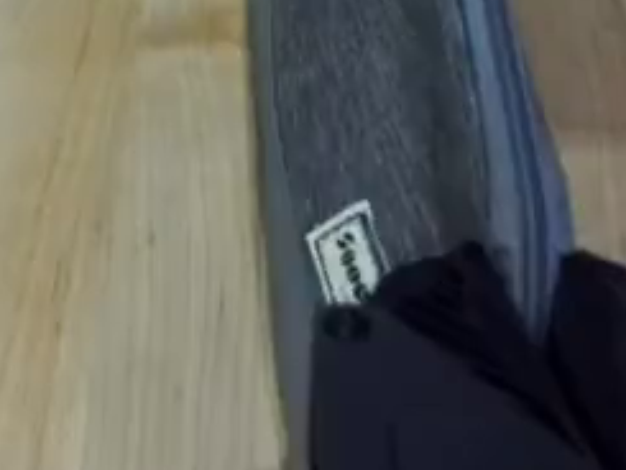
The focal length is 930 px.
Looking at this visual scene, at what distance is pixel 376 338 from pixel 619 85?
229mm

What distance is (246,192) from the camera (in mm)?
296

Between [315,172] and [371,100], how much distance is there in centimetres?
2.4

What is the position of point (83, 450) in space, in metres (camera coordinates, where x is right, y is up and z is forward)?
(-0.061, -0.057, 0.249)

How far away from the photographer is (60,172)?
0.968 ft

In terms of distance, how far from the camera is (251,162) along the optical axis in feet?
0.993

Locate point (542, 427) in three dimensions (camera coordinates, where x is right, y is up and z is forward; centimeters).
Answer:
(2.9, -2.5, 12.1)

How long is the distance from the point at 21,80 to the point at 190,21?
64 mm

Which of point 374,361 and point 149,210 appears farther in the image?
point 149,210

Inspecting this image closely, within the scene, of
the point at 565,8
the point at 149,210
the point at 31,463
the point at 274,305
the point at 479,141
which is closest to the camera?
the point at 479,141

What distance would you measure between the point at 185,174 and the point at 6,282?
0.211 feet

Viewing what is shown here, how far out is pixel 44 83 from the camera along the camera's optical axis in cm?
31.4

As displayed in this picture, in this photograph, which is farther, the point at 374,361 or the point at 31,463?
the point at 31,463

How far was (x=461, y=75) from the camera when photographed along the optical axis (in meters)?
0.214

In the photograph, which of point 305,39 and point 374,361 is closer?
point 374,361

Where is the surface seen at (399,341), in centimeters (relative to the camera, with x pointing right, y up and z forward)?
(1.3, -1.6, 13.8)

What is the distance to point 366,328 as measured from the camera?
0.141m

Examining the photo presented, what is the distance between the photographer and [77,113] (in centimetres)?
30.8

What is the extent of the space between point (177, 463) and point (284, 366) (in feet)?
0.126

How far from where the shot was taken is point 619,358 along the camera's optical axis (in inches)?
5.33

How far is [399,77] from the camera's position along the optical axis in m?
0.225

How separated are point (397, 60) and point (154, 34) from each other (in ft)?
0.433

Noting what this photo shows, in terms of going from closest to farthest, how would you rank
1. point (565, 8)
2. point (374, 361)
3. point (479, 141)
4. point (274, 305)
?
point (374, 361)
point (479, 141)
point (274, 305)
point (565, 8)
